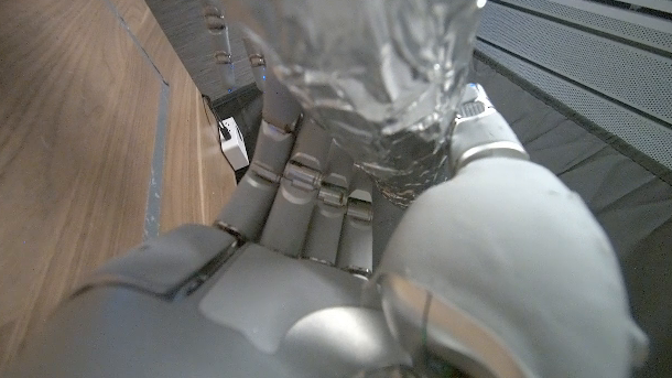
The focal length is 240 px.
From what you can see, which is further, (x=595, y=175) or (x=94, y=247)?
(x=595, y=175)

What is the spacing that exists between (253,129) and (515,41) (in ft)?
4.25

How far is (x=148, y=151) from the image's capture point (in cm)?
31.4

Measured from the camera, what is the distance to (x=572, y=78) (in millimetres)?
1033

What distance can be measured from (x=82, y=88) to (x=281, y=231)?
29.0cm

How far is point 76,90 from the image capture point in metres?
0.24

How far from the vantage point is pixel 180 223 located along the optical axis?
316 millimetres

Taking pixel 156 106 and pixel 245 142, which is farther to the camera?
pixel 245 142

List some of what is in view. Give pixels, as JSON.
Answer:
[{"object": "foil", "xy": [370, 68]}]

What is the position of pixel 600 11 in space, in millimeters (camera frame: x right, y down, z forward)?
(977, -602, 902)

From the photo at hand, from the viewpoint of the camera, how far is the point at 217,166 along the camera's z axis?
571 mm

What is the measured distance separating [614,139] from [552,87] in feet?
2.48

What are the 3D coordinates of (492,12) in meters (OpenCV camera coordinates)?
(0.799, -0.825, 1.256)

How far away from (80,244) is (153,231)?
0.08 m

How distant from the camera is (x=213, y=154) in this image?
1.872 feet

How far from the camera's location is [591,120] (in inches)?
22.45

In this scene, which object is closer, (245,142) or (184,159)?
(184,159)

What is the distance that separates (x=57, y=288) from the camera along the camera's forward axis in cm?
15.2
